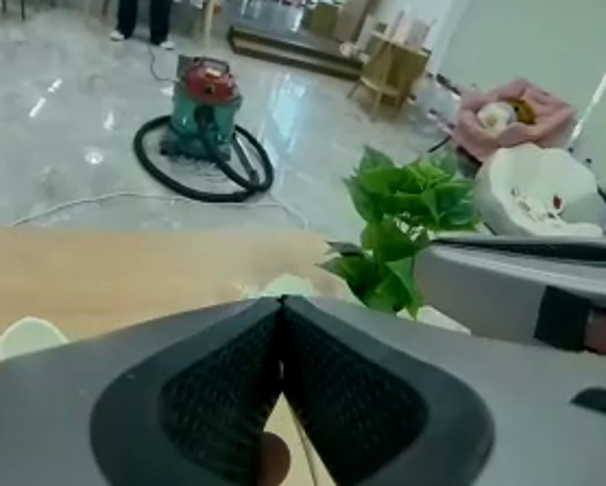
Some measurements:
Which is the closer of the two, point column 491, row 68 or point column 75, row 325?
point column 75, row 325
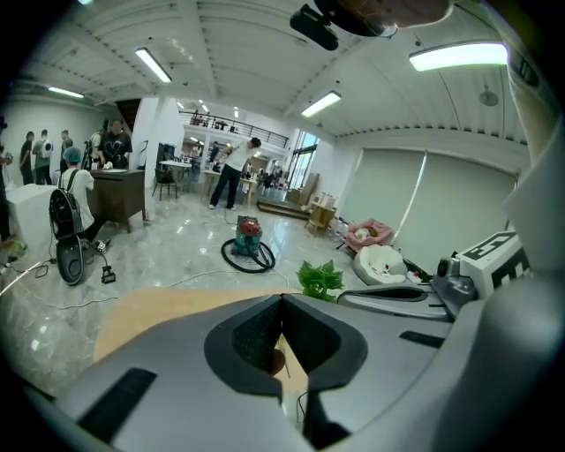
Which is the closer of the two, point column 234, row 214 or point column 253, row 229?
point column 253, row 229
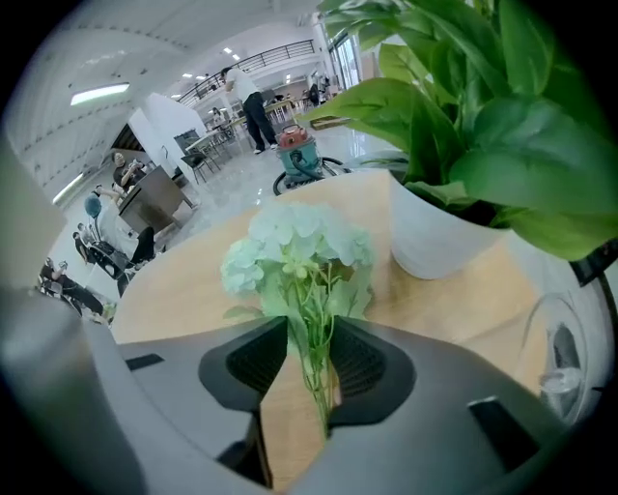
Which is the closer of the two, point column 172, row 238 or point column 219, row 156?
point column 172, row 238
